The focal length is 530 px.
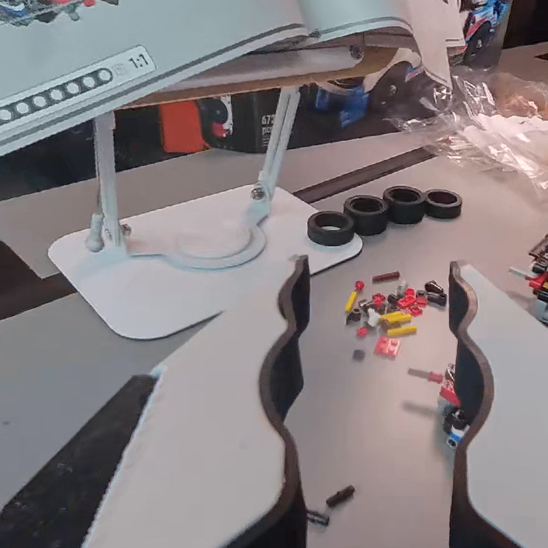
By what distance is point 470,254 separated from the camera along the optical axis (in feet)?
1.560

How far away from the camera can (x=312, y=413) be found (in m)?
0.327

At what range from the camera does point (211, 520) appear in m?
0.070

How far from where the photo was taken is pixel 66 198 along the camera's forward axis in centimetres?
57.5

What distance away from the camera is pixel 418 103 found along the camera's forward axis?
720 millimetres

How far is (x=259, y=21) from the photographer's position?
316 millimetres

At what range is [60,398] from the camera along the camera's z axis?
1.154 ft

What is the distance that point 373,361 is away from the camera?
36.3cm
